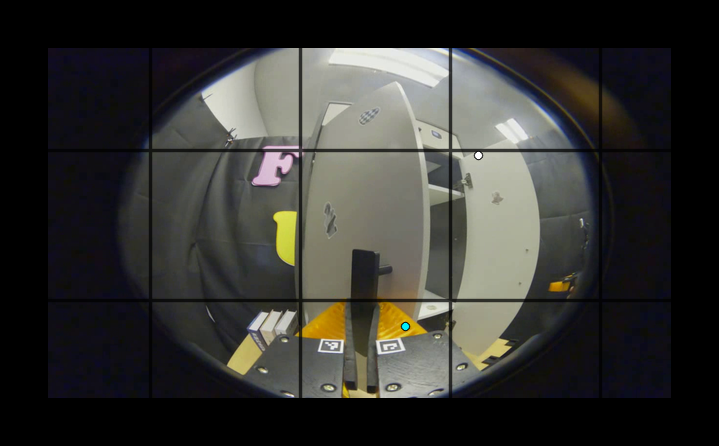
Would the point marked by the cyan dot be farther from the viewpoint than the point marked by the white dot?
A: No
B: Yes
A
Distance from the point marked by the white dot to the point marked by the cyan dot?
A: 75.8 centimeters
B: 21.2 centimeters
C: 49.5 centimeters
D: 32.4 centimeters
B
